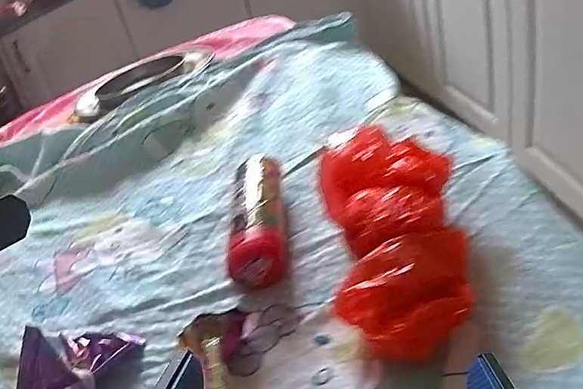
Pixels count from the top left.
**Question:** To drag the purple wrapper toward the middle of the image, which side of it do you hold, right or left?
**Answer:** Right

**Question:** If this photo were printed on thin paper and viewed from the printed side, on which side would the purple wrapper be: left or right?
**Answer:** Left

